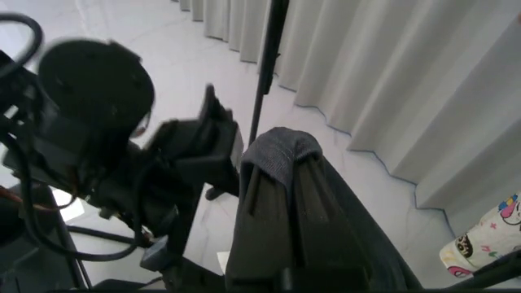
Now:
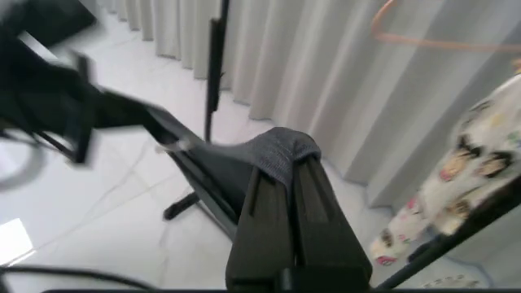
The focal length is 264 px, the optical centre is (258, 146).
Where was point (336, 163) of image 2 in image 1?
[385, 157]
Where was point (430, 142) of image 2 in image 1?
[503, 142]
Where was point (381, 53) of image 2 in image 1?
[454, 39]
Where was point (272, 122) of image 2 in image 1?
[318, 110]
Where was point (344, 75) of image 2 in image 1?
[406, 62]
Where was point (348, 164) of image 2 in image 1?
[398, 160]
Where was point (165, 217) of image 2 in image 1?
[207, 197]
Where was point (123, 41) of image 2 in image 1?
[173, 21]
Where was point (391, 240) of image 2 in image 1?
[470, 250]
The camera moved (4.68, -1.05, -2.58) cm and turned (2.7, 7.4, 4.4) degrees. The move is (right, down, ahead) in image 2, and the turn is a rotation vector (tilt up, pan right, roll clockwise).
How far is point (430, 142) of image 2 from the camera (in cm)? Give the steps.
Match in image 1: (503, 142)
Lens distortion: too large to triangulate
Depth ~ 98.7 cm
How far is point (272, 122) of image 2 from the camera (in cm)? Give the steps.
Match in image 1: (318, 110)
Lens distortion: small
Corrected for the turn = (318, 110) rotated by (-2.7, -7.4, -4.4) degrees = (280, 120)
Parallax in x = 280 - 272 = 8 px, too small to triangulate
Depth ~ 160.7 cm
